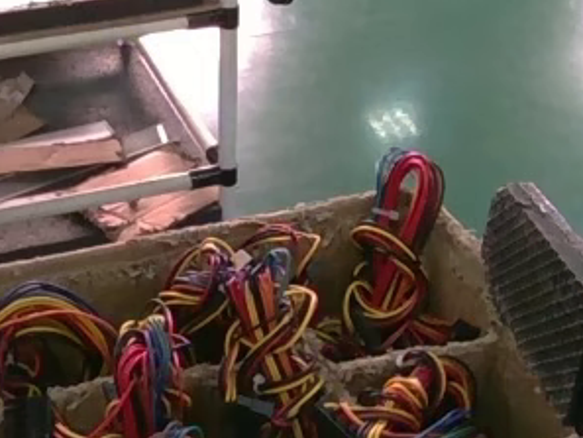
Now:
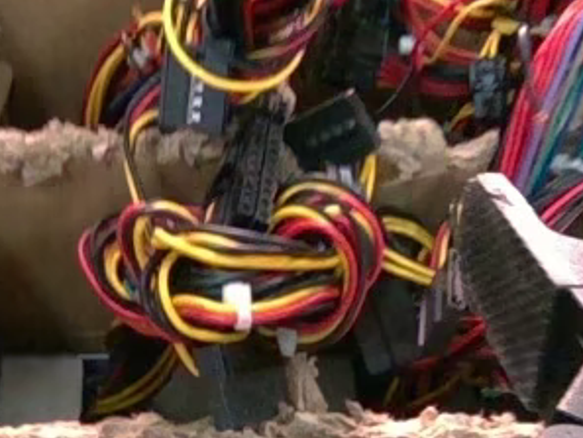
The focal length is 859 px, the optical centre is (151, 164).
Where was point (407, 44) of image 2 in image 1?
out of view
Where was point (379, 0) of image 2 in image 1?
out of view
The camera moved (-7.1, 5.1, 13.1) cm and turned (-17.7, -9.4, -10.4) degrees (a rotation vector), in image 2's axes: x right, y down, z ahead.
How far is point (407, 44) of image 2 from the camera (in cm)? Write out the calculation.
Match in image 1: out of view, so can't triangulate
Depth by eye ≈ 29.0 cm
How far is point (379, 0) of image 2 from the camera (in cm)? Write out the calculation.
Match in image 1: out of view, so can't triangulate
Depth by eye ≈ 28.4 cm
